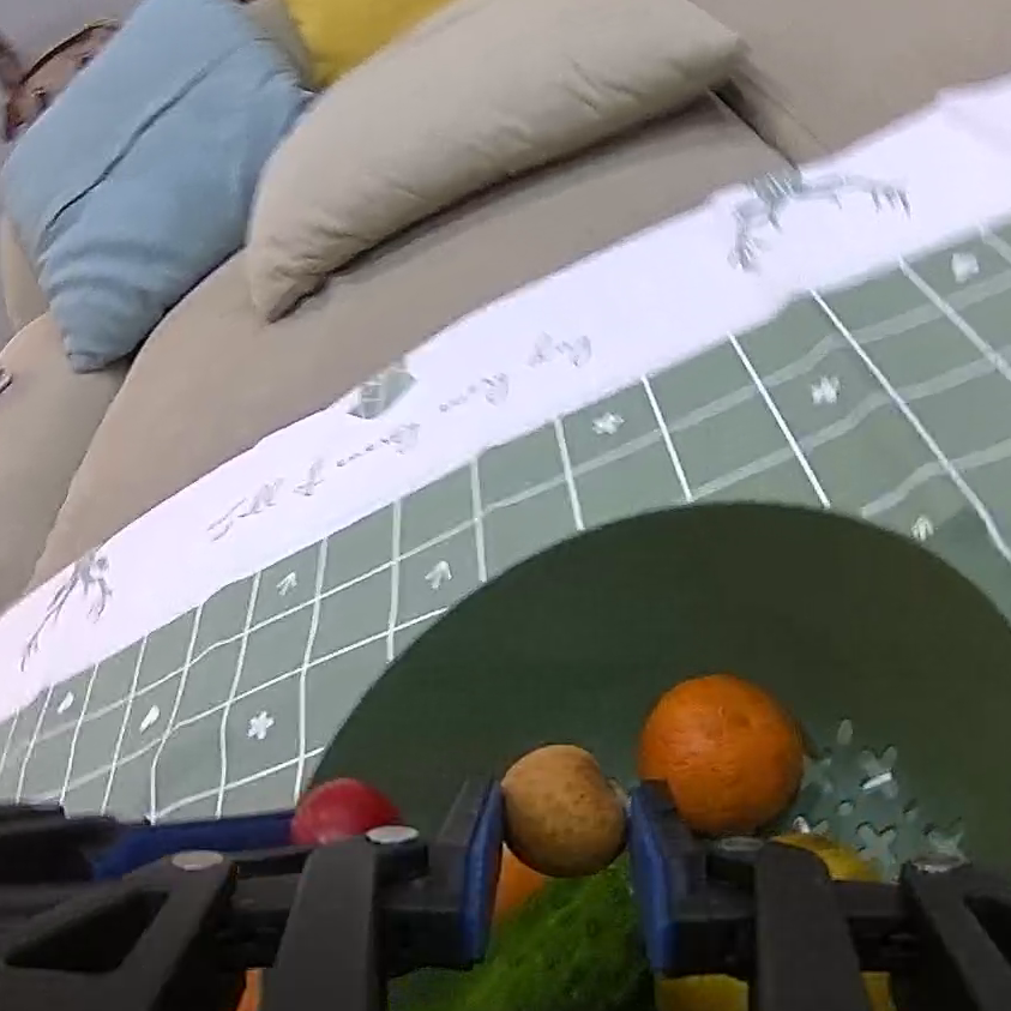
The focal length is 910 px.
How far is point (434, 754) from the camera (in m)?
0.258
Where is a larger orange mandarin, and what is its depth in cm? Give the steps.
Location: (726, 751)
Endpoints: (663, 694), (779, 811)
Apparent span = sqrt((779 - 663)^2 + (811 - 694)^2) = 165 px
Real span ≈ 4.5 cm
Depth = focal length * real span / apparent span = 910 * 4.5 / 165 = 24.8 cm
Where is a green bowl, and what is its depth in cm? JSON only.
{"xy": [825, 609], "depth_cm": 22.9}
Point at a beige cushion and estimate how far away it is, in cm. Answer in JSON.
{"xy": [566, 52], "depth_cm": 60.6}
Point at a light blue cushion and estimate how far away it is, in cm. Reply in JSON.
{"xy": [133, 182], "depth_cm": 92.1}
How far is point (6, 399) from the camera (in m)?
0.911
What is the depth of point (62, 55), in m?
1.038
